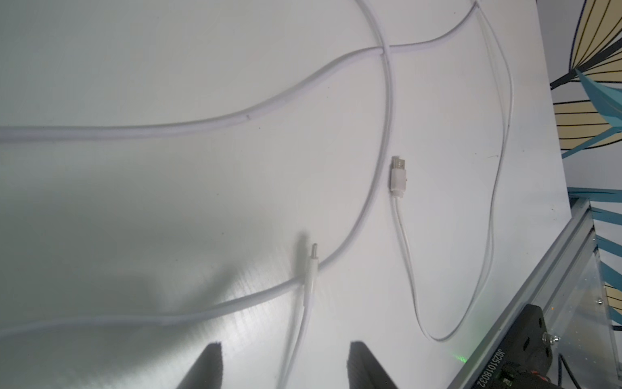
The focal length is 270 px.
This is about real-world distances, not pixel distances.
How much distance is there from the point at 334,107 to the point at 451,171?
129 millimetres

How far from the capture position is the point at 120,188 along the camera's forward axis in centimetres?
10.6

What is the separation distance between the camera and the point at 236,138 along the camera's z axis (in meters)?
0.14

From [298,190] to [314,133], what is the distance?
3.4 cm

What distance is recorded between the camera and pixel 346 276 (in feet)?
0.57

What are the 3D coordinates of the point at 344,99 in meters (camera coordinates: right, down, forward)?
(0.020, -0.057, 0.177)

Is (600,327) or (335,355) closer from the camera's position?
(335,355)

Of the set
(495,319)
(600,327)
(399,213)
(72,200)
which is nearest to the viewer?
(72,200)

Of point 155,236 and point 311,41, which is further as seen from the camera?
point 311,41

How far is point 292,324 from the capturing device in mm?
151

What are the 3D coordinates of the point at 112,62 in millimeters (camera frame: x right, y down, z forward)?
(-83, -51, 105)

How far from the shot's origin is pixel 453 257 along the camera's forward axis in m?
0.24

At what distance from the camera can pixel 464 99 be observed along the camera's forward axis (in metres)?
0.26

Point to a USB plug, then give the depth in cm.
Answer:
(398, 174), 19.8 cm

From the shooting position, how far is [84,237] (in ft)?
0.32

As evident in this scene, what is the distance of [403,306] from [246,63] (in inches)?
7.25

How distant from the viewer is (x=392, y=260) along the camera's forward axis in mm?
199

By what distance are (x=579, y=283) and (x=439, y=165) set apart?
0.33 m
